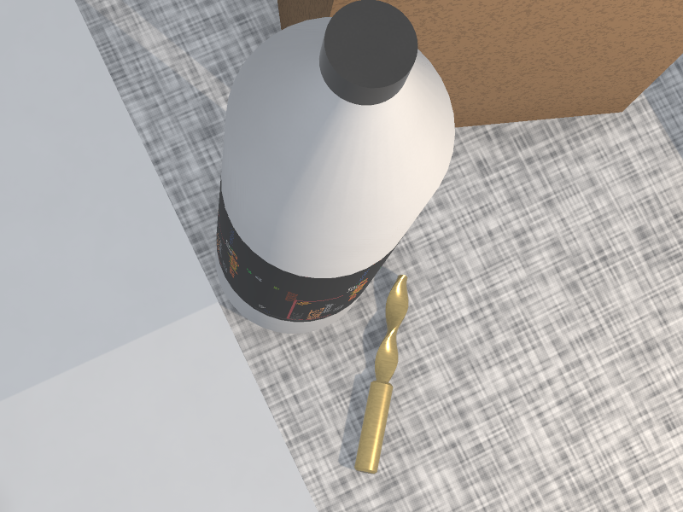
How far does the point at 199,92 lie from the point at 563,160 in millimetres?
219

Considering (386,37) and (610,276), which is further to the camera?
(610,276)

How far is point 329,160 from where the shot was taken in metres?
0.41

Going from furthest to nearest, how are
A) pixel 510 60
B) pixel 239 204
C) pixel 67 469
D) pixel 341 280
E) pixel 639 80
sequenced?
pixel 67 469 > pixel 639 80 > pixel 510 60 > pixel 341 280 > pixel 239 204

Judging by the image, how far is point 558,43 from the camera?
1.944ft

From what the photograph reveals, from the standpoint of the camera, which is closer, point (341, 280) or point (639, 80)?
point (341, 280)

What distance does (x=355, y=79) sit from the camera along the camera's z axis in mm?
373

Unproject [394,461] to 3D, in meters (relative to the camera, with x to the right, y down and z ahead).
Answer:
(0.030, 0.114, 0.659)

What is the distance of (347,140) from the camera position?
1.330 ft

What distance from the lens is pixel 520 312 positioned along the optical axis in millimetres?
686

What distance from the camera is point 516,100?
26.43 inches

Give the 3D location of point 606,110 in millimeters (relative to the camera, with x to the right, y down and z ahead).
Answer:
(159, -87, 714)

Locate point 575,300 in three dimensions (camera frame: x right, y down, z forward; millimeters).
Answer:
(136, 26, 692)

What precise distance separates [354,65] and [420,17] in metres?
0.17

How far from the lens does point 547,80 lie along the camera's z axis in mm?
645

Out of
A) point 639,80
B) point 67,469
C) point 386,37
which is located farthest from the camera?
point 67,469

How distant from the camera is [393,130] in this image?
40.8 centimetres

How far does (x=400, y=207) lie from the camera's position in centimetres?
44.0

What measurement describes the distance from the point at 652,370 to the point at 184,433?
80.5 centimetres

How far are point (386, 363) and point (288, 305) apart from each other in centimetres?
9.7

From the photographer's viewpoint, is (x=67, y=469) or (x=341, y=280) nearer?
(x=341, y=280)

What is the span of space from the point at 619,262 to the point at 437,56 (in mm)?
192

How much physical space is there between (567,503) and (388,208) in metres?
0.30
